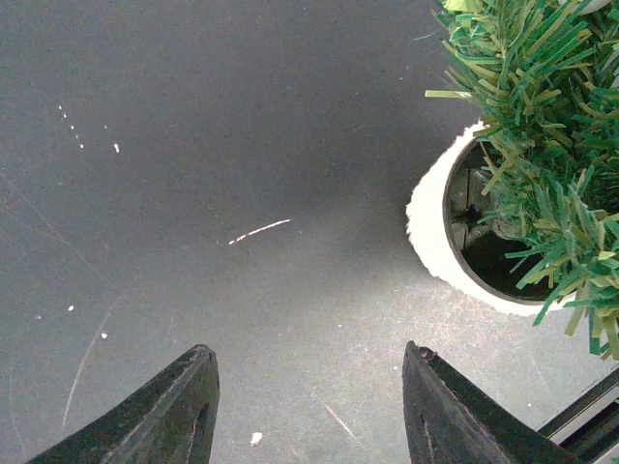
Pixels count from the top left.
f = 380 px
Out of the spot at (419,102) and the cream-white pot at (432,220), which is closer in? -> Going with the cream-white pot at (432,220).
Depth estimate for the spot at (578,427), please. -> Approximately 26.3 cm.
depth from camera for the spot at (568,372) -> Approximately 26.3 cm.
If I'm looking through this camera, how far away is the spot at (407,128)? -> Somewhere near 25.4 cm.
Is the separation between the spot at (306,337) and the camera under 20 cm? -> No
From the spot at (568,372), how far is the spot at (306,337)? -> Around 18.7 cm, point to point.
